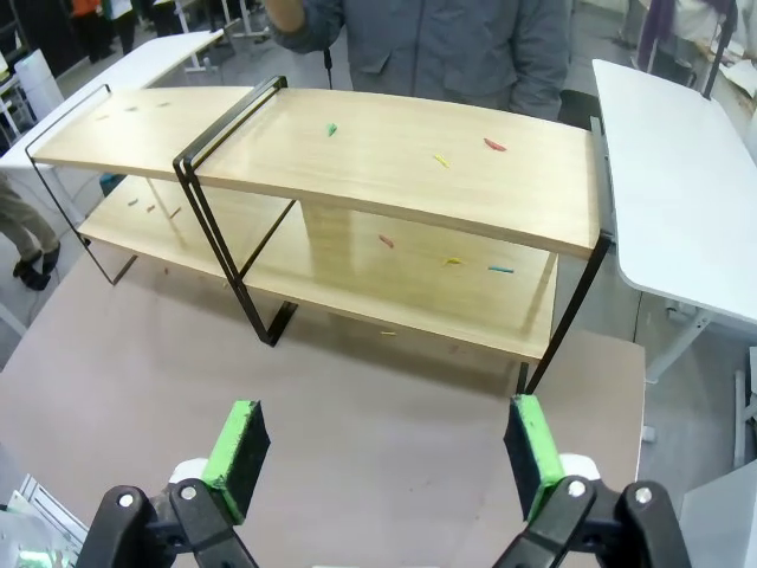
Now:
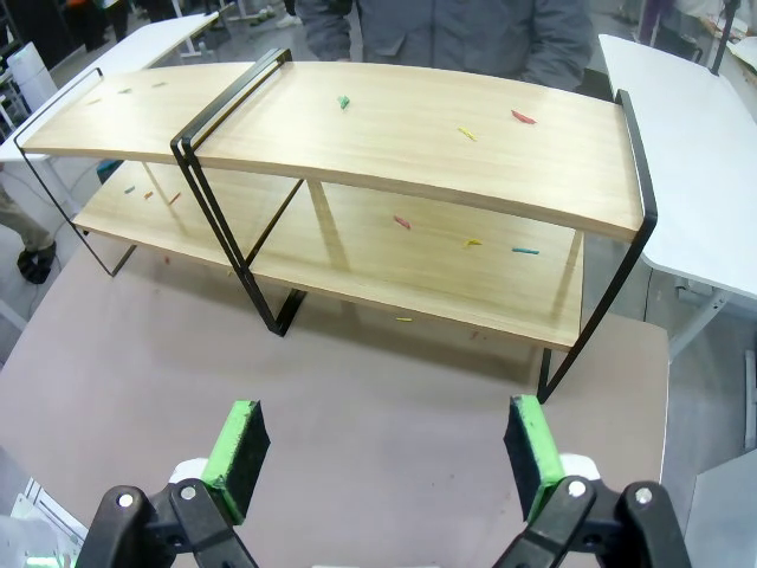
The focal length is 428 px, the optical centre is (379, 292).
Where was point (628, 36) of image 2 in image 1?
[625, 60]
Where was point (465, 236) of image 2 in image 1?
[445, 255]
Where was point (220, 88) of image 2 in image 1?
[220, 111]
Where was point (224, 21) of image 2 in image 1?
[229, 38]
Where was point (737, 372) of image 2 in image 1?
[726, 392]
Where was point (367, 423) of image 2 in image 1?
[349, 429]
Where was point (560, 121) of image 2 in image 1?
[529, 148]
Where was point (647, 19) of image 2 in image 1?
[644, 43]
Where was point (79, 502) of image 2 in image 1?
[77, 501]
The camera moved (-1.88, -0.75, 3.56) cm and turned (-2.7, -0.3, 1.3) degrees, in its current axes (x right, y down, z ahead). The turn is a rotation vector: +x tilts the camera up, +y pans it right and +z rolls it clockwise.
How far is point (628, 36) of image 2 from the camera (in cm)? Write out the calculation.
Match in image 1: (625, 60)
Lens distortion: too large to triangulate
Estimated depth ≈ 256.4 cm
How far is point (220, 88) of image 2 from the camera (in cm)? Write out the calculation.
Match in image 1: (220, 111)
Lens distortion: too large to triangulate
Estimated depth ≈ 44.9 cm
